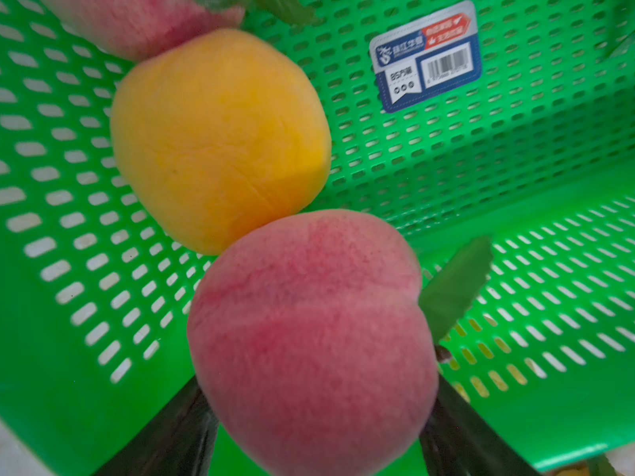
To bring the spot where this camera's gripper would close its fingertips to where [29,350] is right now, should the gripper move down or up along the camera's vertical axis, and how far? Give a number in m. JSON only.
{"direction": "up", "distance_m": 0.018}

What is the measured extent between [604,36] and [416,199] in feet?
0.401

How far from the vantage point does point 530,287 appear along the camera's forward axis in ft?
0.450

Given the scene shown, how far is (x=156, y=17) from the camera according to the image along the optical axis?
79 millimetres

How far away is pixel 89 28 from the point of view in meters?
0.080

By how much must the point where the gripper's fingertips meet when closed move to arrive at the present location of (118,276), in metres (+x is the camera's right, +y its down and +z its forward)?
(-0.077, -0.033, 0.008)

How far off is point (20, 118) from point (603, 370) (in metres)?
0.219

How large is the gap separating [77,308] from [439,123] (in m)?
0.177

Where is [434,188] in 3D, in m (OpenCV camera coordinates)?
(0.068, -0.027, 0.156)

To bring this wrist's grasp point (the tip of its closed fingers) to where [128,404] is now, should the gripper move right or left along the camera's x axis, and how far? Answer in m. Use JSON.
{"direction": "left", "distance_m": 0.066}

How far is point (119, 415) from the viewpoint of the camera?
9.1 cm

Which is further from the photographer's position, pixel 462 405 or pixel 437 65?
pixel 437 65

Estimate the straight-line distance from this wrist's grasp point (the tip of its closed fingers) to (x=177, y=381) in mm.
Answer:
60

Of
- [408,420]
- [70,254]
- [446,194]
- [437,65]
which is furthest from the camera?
[446,194]

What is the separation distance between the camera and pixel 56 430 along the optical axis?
0.076 meters

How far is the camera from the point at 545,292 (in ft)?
0.437

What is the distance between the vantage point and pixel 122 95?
0.272 feet

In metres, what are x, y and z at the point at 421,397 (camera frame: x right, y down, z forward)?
(0.027, 0.038, 0.070)

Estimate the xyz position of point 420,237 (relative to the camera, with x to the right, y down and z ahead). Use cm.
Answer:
(6.3, -0.1, 16.6)

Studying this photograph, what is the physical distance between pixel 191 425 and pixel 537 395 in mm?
125

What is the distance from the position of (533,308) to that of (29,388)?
0.190 metres

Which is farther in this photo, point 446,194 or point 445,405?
point 446,194

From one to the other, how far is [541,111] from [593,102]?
0.099ft

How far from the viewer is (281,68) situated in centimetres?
8.5

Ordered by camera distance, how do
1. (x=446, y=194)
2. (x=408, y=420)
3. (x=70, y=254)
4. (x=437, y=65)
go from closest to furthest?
(x=408, y=420), (x=70, y=254), (x=437, y=65), (x=446, y=194)

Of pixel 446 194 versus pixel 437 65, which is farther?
pixel 446 194

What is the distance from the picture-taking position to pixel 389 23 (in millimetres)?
127
